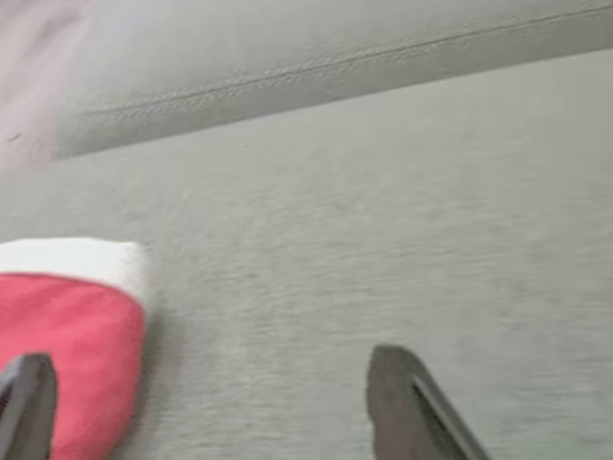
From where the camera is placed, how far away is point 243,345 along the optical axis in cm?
21.3

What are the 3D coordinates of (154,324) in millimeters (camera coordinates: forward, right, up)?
(229, -46, -29)

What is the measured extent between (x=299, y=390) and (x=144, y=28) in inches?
17.58

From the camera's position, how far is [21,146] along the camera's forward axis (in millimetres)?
1362

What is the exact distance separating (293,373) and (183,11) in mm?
436

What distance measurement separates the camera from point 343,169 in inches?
11.57

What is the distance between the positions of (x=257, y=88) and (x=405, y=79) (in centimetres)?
9.3

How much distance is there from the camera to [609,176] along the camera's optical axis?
0.25 metres

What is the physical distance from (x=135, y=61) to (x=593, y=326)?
426 mm

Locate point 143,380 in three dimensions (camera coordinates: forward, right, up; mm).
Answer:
(209, -46, -42)

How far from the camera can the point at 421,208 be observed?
0.26m

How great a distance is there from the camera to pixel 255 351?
0.691 ft

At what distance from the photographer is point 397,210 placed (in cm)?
26.0

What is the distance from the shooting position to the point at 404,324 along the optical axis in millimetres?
210

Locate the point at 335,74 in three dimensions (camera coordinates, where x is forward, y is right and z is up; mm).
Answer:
(509, 17, 98)

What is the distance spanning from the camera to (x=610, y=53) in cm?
35.6
